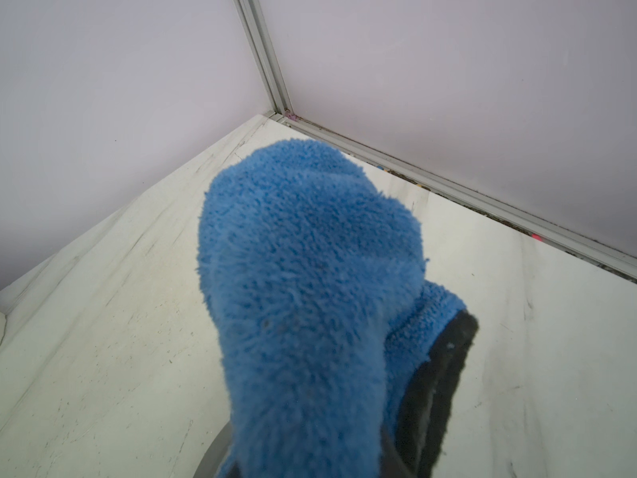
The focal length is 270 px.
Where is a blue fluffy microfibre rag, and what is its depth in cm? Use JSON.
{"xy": [309, 269], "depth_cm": 6.6}
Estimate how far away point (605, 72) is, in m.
0.205
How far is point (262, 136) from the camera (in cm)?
50.1
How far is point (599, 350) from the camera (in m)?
0.194
